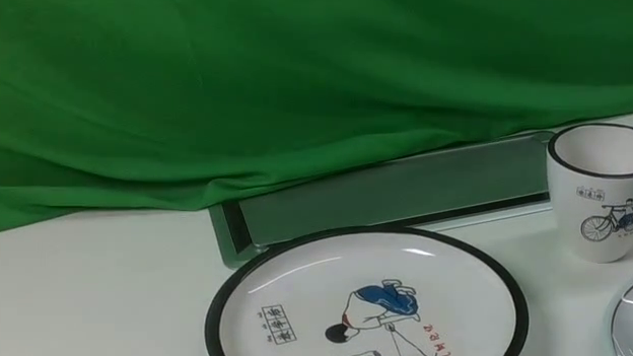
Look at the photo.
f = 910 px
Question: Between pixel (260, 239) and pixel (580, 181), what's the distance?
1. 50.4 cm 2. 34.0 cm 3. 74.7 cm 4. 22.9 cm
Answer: 4. 22.9 cm

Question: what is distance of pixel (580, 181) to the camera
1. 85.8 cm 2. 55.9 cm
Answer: 2. 55.9 cm

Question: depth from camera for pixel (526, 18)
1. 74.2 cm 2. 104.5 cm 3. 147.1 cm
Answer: 1. 74.2 cm

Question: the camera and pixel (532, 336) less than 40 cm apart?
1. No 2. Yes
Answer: 1. No

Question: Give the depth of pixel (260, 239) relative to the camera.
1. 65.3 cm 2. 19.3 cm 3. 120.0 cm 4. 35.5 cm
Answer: 1. 65.3 cm

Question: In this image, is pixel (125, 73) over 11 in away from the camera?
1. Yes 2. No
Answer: 1. Yes

